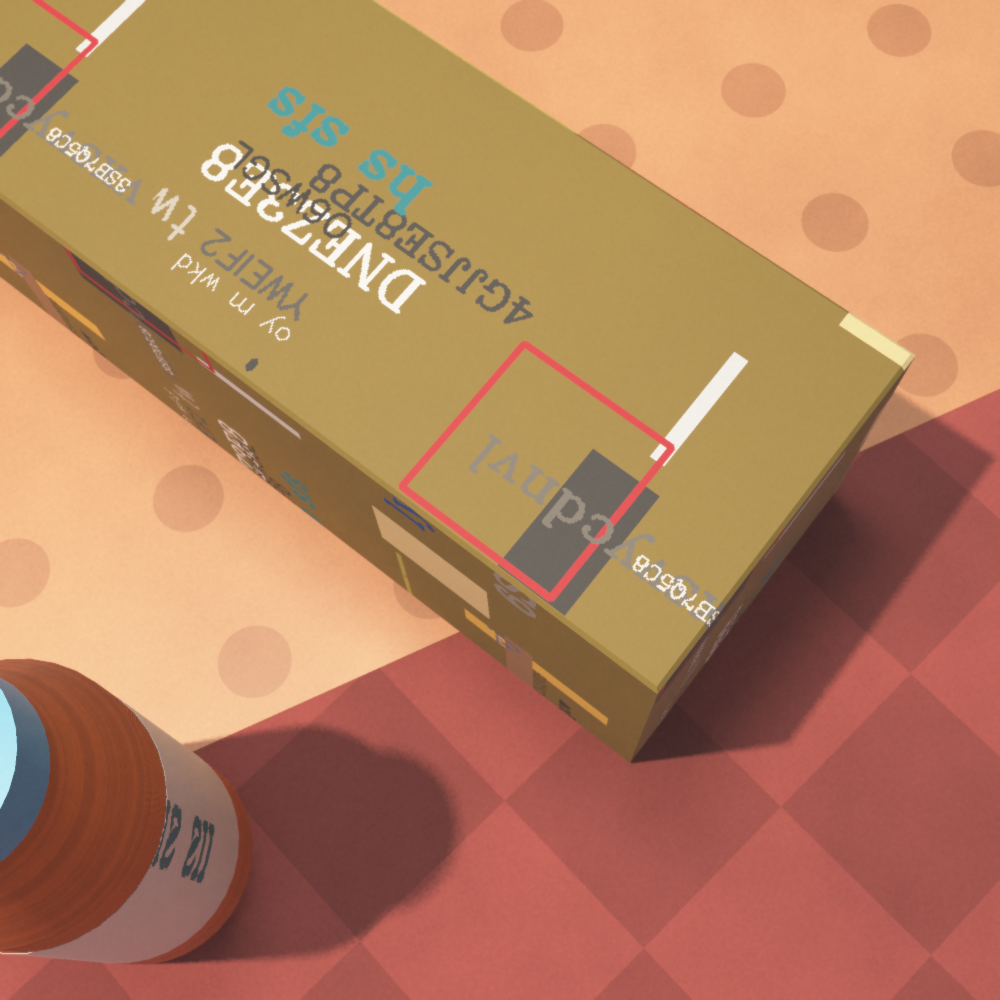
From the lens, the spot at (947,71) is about 0.354 m away.
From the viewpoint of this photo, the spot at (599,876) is 0.292 m away.
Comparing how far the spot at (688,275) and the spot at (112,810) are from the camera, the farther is the spot at (688,275).
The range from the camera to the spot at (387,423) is 0.247 m.
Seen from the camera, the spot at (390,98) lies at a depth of 0.270 m.
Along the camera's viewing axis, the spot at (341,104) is 0.269 m out.
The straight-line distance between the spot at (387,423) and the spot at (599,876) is 0.109 m.
